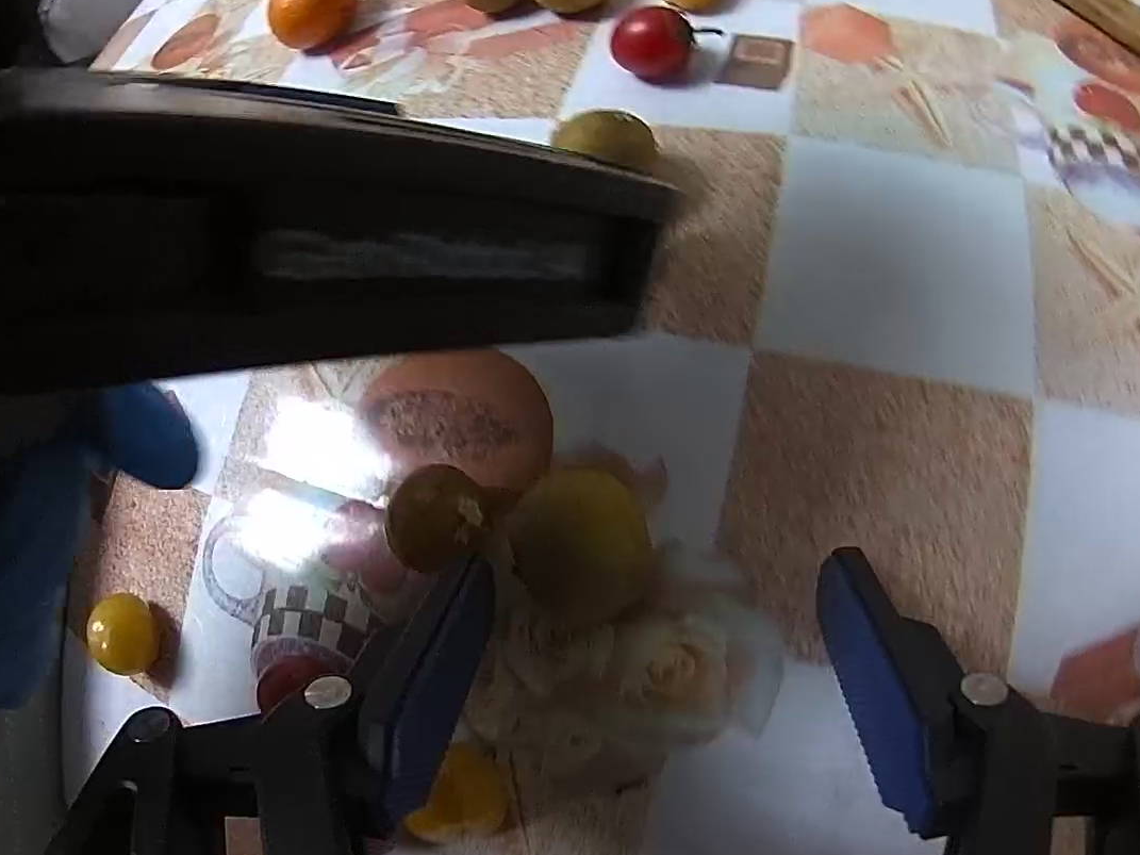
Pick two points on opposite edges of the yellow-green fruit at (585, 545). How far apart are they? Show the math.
Physical size ≈ 2.8 cm
Endpoints: (526, 589), (644, 503)
Size in the image = √((644 - 526)² + (589 - 503)²) = 146 px
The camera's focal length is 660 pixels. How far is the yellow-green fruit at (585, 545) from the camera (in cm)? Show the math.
Depth = focal length × physical size / size in the image = 660 × 2.8 / 146 = 12.7 cm
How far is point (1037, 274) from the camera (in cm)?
14.0
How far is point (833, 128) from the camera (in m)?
0.162
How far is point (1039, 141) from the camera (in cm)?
15.4
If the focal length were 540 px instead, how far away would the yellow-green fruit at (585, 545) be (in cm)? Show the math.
Depth = focal length × physical size / size in the image = 540 × 2.8 / 146 = 10.4 cm
